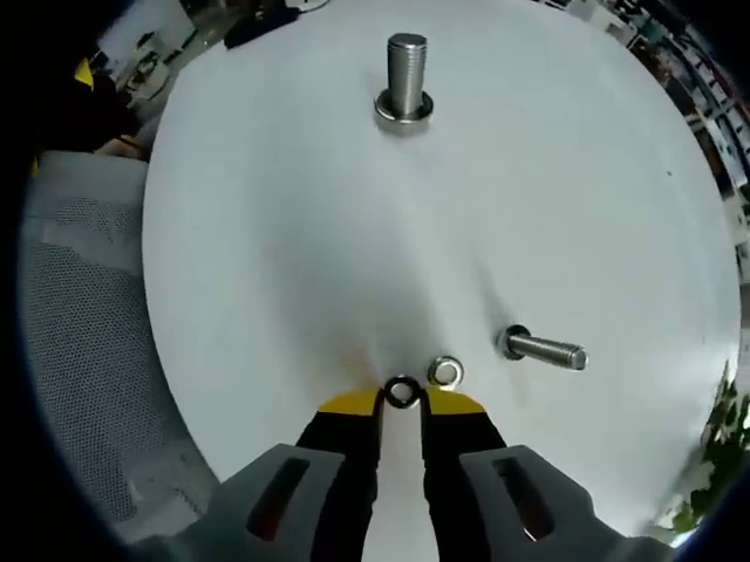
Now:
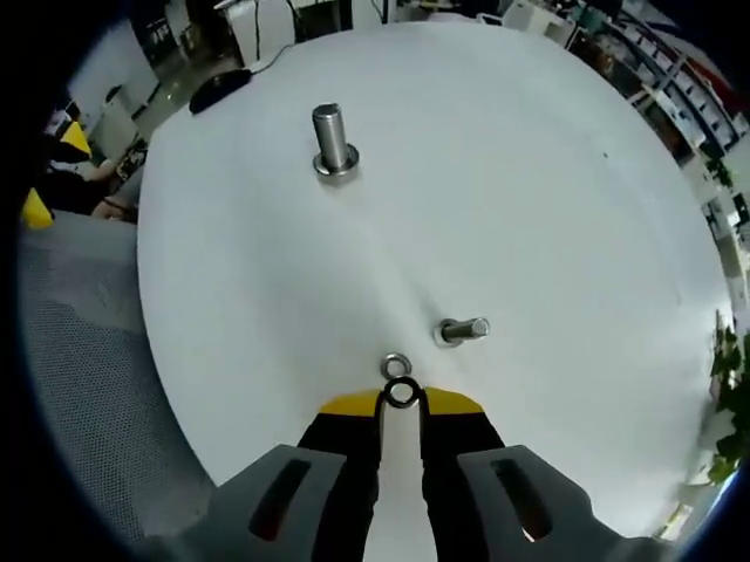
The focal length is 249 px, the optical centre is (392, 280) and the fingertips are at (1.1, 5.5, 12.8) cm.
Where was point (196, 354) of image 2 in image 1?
[196, 324]
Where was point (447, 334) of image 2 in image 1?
[514, 346]
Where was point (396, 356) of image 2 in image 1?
[450, 361]
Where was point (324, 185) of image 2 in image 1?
[384, 133]
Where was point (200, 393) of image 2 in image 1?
[198, 372]
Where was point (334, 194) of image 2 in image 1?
[394, 147]
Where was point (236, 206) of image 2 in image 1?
[267, 146]
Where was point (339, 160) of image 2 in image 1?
[408, 106]
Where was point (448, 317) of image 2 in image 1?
[514, 324]
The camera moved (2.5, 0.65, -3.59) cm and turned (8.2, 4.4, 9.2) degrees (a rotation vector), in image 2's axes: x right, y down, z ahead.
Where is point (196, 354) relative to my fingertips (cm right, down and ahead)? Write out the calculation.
Same point in image 1: (196, 324)
Lens distortion: too large to triangulate
Depth by eye ≈ 14.5 cm
Right of the camera ≈ -15.6 cm
Down from the camera ≈ 5.9 cm
From the fingertips = (right, down, depth) - fingertips = (-15.6, 5.9, 14.5) - (1.1, 5.5, 12.8) = (-16.7, 0.4, 1.7) cm
If I closed now, would that point be between the fingertips? no
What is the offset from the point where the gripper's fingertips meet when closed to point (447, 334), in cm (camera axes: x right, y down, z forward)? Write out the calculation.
Same point in image 1: (514, 346)
Lens distortion: too large to triangulate
Depth by eye ≈ 14.8 cm
Right of the camera ≈ 3.4 cm
Down from the camera ≈ 3.3 cm
From the fingertips = (right, down, depth) - fingertips = (3.4, 3.3, 14.8) - (1.1, 5.5, 12.8) = (2.3, -2.2, 2.0) cm
If I closed now, would that point be between the fingertips? no
